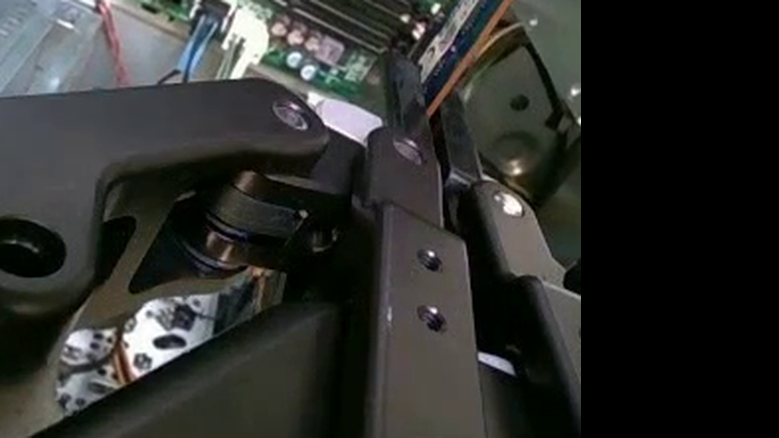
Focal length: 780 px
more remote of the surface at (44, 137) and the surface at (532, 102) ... surface at (532, 102)
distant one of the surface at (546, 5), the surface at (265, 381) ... surface at (546, 5)
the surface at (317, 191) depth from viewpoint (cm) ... 11.0
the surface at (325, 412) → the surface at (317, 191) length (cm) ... 4.0
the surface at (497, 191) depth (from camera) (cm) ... 12.7
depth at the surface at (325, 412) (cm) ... 7.7
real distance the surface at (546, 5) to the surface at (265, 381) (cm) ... 26.7
